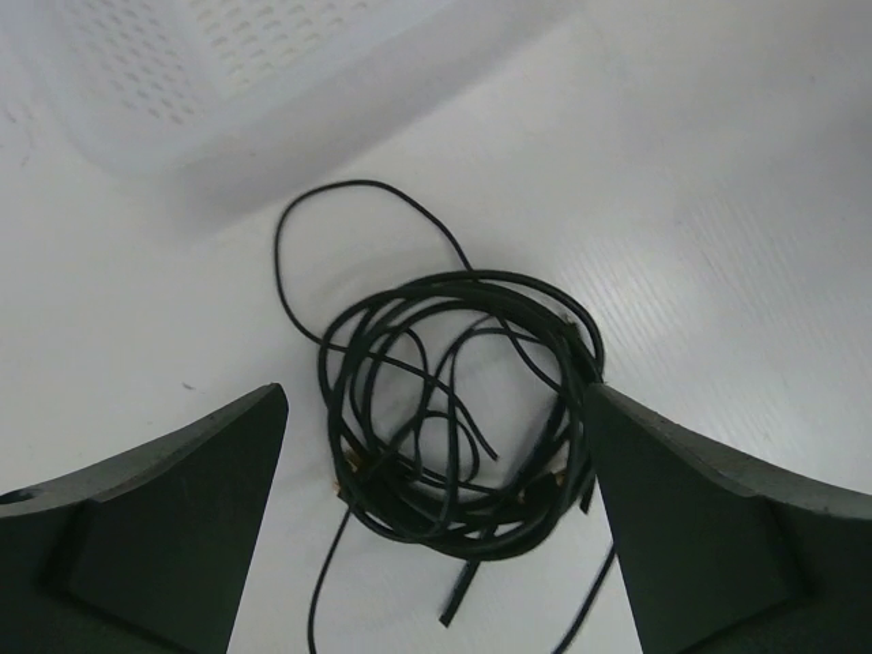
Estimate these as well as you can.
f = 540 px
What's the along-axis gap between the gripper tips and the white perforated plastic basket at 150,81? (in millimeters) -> Approx. 181 mm.
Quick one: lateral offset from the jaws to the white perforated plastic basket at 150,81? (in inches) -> Left 5.6 in.
